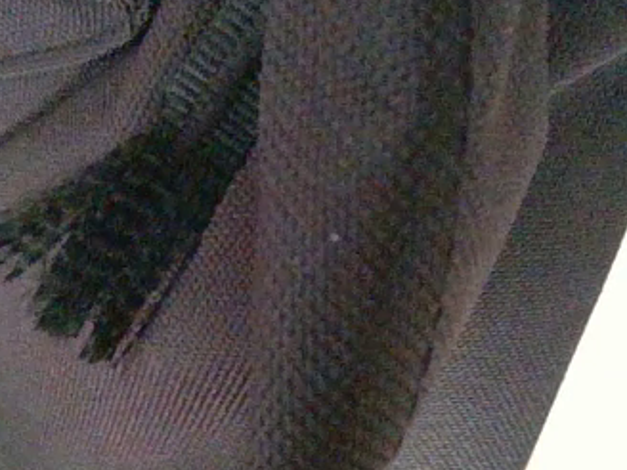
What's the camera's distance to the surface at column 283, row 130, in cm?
Approximately 6.7 centimeters
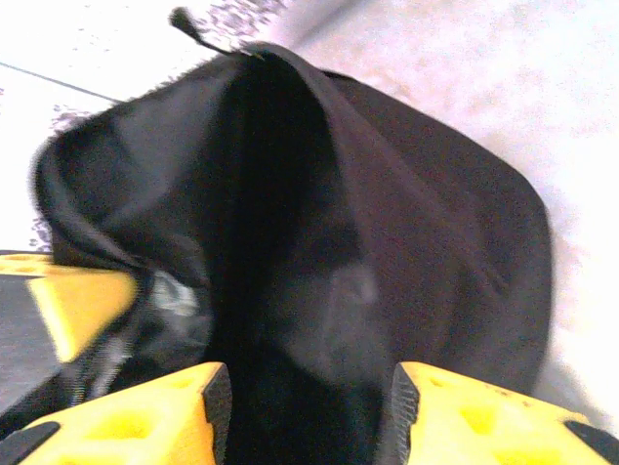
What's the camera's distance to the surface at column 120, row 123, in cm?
Approximately 18.2 centimeters
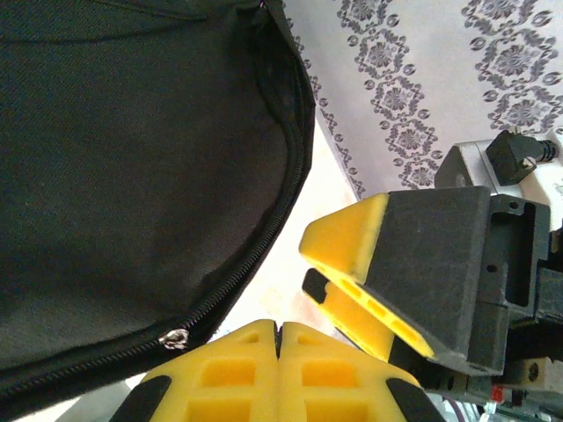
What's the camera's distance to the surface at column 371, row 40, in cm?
Approximately 42.9 centimeters
